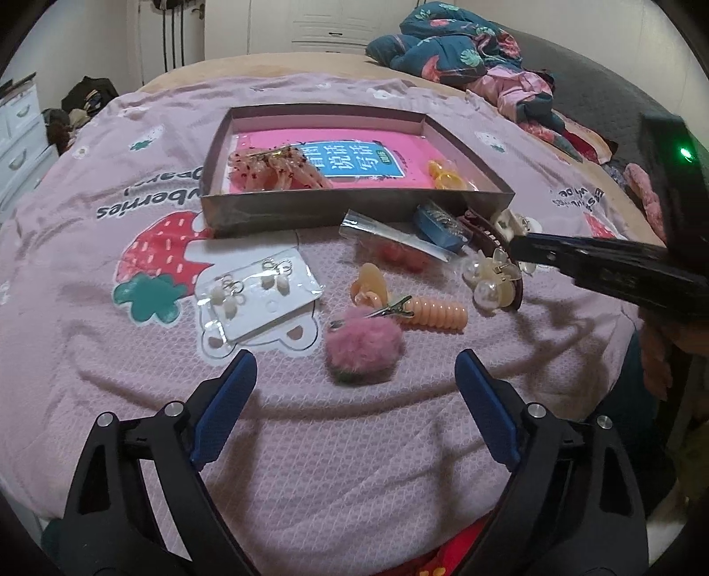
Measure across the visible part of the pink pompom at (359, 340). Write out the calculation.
Real size ≈ 4.0 cm
Edge pixels: (325, 346), (402, 334)
Size in pixels = √((402 - 325)² + (346 - 334)²) = 78 px
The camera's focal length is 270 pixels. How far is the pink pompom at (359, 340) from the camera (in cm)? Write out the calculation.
Depth = focal length · real size / size in pixels = 270 · 4.0 / 78 = 13.8 cm
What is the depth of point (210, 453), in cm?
6.2
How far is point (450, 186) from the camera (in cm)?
27.2
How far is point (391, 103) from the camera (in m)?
0.45
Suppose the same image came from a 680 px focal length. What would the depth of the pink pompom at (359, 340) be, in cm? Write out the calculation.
Depth = focal length · real size / size in pixels = 680 · 4.0 / 78 = 34.9 cm
